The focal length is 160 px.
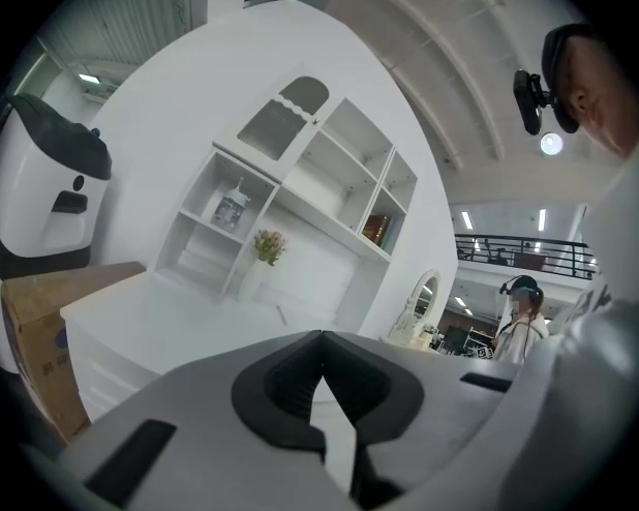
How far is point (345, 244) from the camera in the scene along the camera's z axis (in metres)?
0.904

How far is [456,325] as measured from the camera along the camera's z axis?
174.59 inches

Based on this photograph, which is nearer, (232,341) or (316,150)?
(232,341)

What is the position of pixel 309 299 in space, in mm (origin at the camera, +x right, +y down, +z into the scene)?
(-56, 251, 870)

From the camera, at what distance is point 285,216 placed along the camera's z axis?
769 mm

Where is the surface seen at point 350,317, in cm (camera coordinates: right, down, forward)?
(17.6, 35.7, 85.9)

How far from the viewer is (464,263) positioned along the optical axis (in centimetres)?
292.1

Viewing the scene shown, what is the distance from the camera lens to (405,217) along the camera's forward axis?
32.39 inches

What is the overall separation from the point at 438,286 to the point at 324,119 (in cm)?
191.2

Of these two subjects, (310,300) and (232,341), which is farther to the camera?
(310,300)

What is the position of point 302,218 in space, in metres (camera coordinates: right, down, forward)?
(-0.090, -0.194, 0.808)

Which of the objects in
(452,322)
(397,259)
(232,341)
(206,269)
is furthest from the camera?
(452,322)

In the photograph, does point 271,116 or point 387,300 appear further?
point 387,300

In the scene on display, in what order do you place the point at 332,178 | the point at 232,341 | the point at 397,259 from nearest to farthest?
the point at 232,341
the point at 332,178
the point at 397,259

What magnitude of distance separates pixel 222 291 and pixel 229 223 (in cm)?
23.6

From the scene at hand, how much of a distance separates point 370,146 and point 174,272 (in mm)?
1190

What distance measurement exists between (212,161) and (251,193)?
250 mm

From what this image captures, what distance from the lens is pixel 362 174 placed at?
706 millimetres

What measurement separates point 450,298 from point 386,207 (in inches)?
214.55

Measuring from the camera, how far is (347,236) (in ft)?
2.426

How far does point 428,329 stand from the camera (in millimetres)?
1419

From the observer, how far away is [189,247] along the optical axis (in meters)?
0.590

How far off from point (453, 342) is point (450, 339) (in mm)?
174
